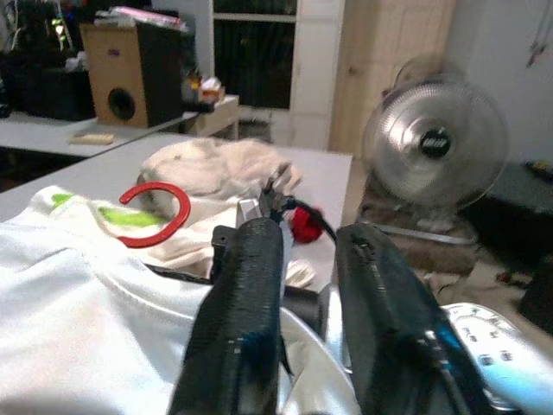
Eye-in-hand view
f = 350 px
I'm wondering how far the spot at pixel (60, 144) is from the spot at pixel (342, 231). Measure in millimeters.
1027 mm
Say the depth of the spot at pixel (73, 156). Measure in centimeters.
87.2 cm
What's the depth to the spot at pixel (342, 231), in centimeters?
9.1 cm
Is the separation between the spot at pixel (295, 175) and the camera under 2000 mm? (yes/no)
yes
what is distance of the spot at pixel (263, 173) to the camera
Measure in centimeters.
64.7 cm
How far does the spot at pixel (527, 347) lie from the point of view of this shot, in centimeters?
20.1 cm
